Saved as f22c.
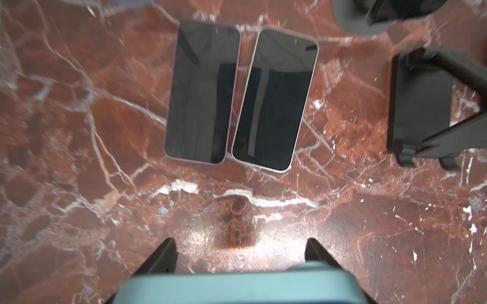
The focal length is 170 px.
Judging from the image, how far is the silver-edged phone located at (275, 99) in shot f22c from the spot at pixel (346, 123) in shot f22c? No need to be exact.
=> 9 cm
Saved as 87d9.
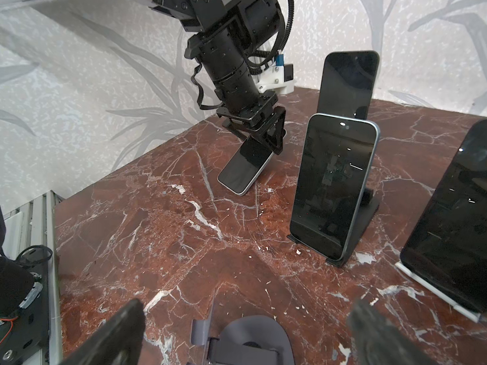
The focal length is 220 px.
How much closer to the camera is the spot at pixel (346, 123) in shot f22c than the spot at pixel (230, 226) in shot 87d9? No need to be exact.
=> 15 cm
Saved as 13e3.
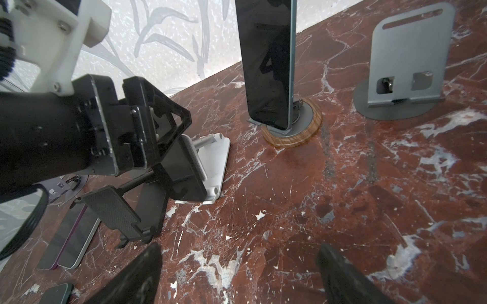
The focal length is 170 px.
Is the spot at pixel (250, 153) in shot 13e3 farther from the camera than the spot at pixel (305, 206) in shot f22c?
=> yes
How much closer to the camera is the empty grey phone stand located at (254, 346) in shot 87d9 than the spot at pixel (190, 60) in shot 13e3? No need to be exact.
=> 28 cm
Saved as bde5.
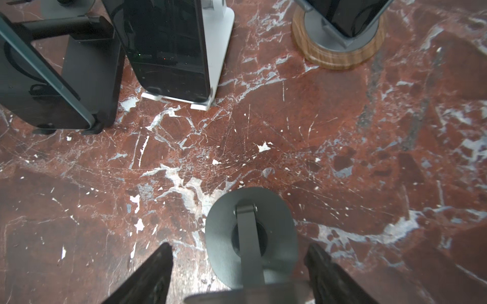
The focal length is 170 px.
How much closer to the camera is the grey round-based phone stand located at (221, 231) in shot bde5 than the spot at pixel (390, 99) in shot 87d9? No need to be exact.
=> 38 cm
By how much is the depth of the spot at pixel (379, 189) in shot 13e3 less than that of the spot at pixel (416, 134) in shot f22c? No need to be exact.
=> 3 cm
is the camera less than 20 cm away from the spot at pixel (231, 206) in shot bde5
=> yes
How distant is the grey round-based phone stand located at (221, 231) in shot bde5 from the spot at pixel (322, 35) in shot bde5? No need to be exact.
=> 21 cm
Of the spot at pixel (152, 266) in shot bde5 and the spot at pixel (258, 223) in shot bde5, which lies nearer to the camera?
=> the spot at pixel (152, 266) in shot bde5
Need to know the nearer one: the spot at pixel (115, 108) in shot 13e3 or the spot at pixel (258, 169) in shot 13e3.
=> the spot at pixel (115, 108) in shot 13e3
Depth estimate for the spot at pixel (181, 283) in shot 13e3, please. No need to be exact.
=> 22 cm
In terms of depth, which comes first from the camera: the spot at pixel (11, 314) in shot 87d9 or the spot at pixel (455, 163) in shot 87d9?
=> the spot at pixel (455, 163) in shot 87d9
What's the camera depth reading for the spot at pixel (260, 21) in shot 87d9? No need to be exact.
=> 31 cm
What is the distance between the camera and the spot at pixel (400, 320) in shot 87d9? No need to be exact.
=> 22 cm
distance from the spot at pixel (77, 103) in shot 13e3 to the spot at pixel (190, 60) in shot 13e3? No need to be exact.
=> 44 cm
